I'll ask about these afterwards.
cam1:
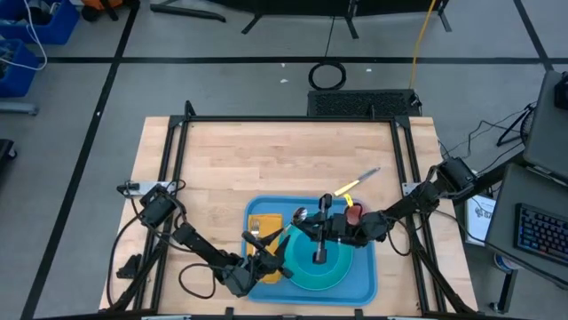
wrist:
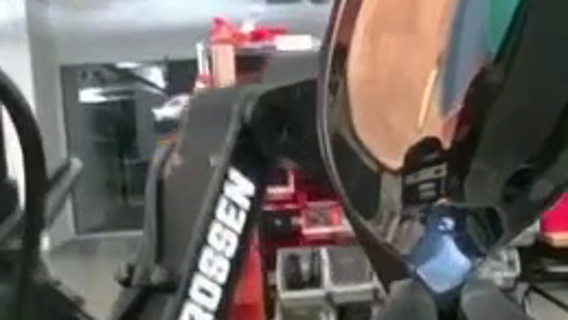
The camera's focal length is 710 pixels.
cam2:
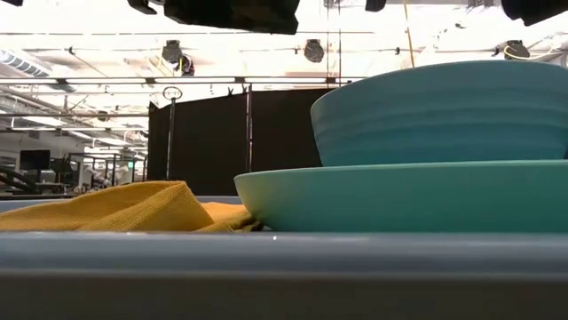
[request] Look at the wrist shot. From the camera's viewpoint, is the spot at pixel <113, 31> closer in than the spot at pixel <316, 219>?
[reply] No.
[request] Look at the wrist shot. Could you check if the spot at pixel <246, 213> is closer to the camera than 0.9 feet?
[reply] No.
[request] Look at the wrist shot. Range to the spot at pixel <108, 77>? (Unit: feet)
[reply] ~16.9 feet.
